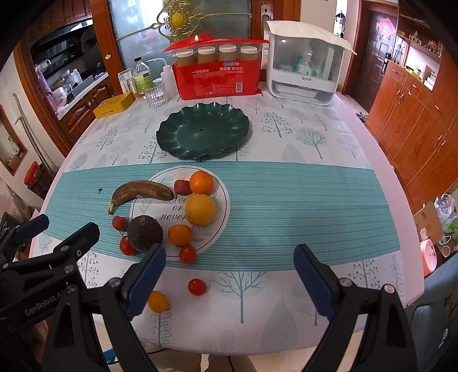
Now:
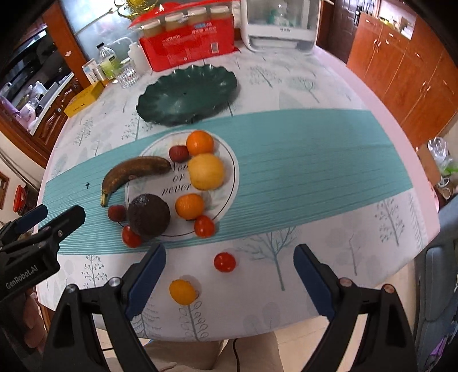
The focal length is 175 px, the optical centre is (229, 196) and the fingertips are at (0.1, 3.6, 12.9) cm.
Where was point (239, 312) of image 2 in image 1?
[199, 331]
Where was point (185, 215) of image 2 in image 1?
[175, 241]
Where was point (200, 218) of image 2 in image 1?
[186, 247]
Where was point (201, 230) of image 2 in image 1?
[185, 256]
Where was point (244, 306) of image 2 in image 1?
[205, 327]
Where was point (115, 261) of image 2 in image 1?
[109, 262]
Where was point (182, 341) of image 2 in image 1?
[146, 342]
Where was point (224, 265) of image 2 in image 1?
[196, 289]
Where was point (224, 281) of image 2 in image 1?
[193, 302]
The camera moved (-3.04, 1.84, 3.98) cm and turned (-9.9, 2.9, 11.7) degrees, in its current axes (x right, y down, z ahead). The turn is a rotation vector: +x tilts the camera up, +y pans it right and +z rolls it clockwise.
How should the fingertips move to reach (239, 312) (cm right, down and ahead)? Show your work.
Match in image 1: (199, 331)
Lens distortion: too large to triangulate
Depth by eye ~ 19.6 cm
Right of the camera ~ 1.3 cm
Down from the camera ~ 15.5 cm
From the fingertips = (right, down, depth) - fingertips = (1.3, 15.5, 19.6) - (0.1, 3.6, 12.9) = (1.2, 11.9, 6.7) cm
Between the fingers? no
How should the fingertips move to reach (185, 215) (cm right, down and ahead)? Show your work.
Match in image 1: (175, 241)
Lens distortion: too large to triangulate
Depth by eye ~ 22.4 cm
Right of the camera ~ -5.8 cm
Down from the camera ~ 2.5 cm
From the fingertips = (right, down, depth) - fingertips = (-5.8, 2.5, 22.4) - (0.1, 3.6, 12.9) = (-5.9, -1.1, 9.5) cm
Between the fingers? no
